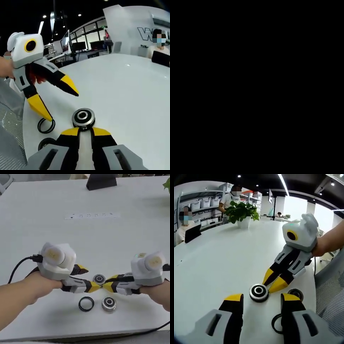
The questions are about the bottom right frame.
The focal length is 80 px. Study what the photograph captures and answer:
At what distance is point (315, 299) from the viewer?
137mm

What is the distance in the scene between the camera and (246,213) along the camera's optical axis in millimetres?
601

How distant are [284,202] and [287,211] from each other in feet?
2.392

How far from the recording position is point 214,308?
0.122 m

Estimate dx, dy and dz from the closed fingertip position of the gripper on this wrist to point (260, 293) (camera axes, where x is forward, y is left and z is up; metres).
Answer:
(0.032, 0.011, -0.013)

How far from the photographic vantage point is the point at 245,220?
67.4 centimetres

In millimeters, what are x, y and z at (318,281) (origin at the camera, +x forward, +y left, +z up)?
(189, -207, -80)

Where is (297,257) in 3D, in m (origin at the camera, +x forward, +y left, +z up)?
(0.154, -0.088, 0.003)

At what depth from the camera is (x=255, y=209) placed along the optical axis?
0.644 m

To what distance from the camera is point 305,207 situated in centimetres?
348.5

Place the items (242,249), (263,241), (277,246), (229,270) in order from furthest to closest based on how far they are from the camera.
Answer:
(263,241) > (277,246) > (242,249) > (229,270)

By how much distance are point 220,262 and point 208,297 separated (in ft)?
0.476

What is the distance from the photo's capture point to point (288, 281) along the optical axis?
147mm

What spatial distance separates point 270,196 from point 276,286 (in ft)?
6.870

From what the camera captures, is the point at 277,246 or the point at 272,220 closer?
the point at 277,246

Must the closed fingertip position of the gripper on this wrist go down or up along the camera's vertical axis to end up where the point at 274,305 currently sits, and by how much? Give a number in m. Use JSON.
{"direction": "down", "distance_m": 0.043}

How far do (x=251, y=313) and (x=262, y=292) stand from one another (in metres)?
0.054

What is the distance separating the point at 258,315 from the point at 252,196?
470.1 cm

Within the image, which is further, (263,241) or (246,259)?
(263,241)

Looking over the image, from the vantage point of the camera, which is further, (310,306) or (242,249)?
(242,249)

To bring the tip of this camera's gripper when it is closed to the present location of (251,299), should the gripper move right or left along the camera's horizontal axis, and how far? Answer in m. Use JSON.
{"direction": "left", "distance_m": 0.031}

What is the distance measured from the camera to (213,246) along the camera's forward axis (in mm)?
374

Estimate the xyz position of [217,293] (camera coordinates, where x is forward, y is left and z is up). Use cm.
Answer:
(15.7, 10.8, -8.7)

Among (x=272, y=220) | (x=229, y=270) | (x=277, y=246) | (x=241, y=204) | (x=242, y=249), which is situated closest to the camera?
(x=229, y=270)

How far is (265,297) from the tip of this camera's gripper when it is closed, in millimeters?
39

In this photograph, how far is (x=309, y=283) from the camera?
0.613ft

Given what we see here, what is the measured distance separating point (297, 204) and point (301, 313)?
5.840m
